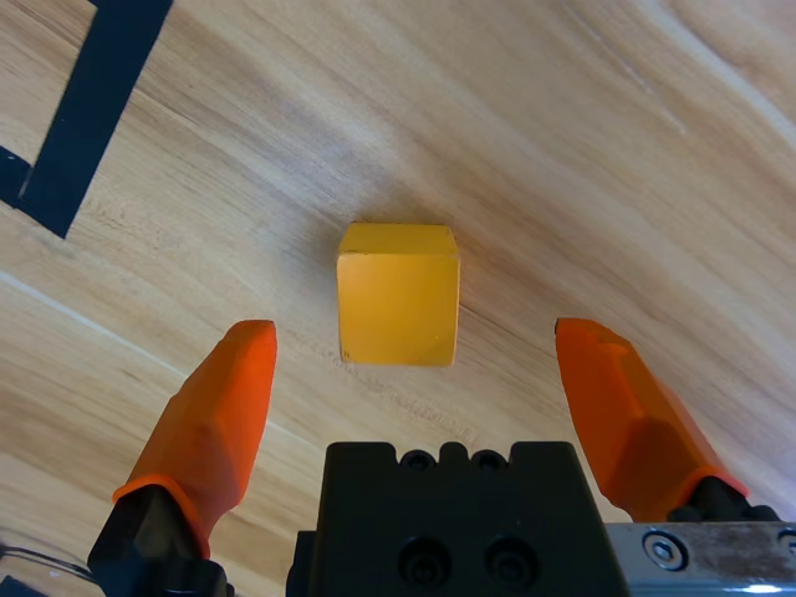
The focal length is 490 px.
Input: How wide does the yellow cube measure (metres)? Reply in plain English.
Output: The breadth of the yellow cube is about 0.038 m.
